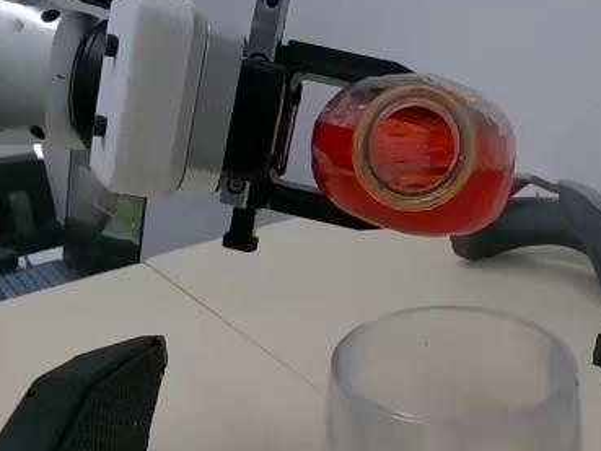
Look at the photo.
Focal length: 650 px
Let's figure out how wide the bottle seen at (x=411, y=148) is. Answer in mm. My estimate is 62 mm.
